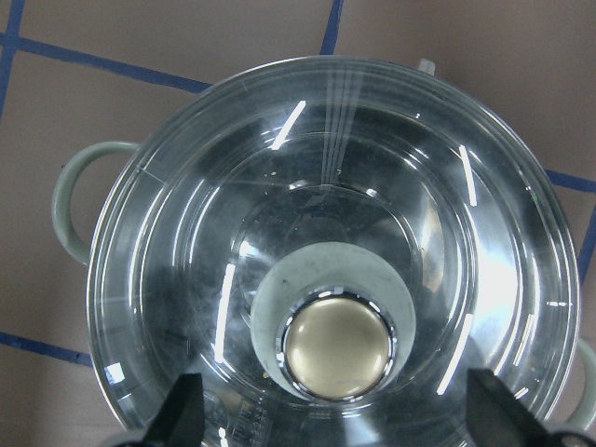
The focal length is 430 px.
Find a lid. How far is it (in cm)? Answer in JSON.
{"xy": [375, 269], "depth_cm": 17.9}
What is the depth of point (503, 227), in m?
0.218
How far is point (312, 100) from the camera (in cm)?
21.2
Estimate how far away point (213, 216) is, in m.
0.238
